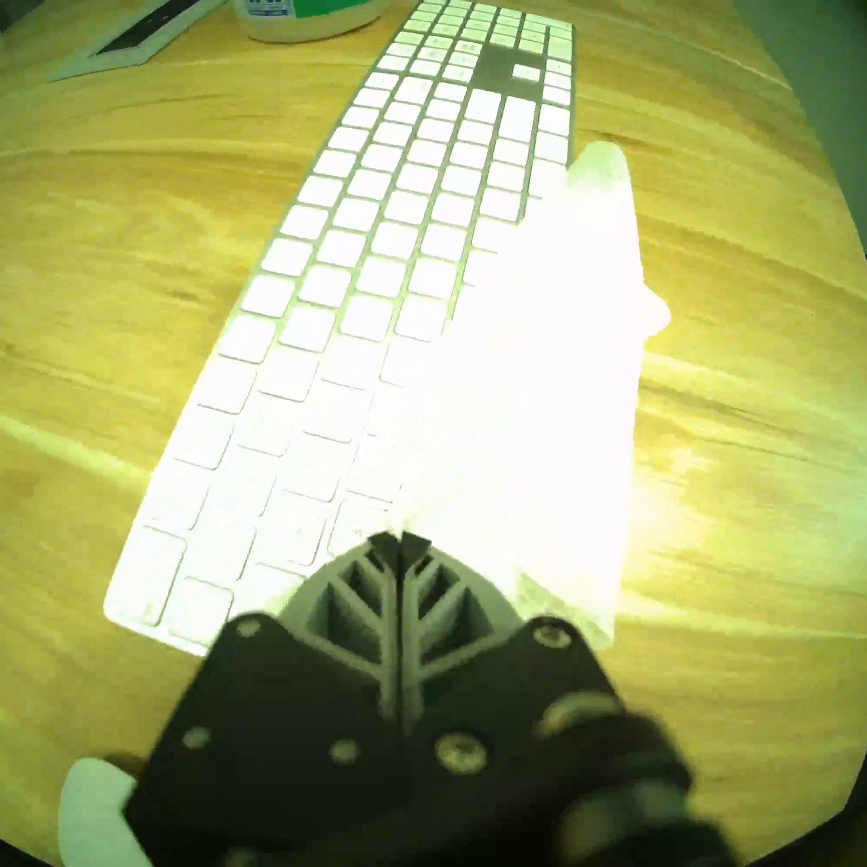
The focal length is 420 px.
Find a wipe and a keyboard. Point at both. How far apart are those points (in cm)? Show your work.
Wipe: pixel (514, 428), depth ≈ 13.7 cm
Keyboard: pixel (277, 474), depth ≈ 13.3 cm
Offset across the image ≈ 7.7 cm
Depth offset = 13.7 - 13.3 = 0.4 cm
Distance = √(offset across the image² + depth offset²) = √(7.7² + 0.4²) = 7.7 cm
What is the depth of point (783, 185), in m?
0.192
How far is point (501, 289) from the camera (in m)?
0.156
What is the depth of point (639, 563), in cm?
12.3
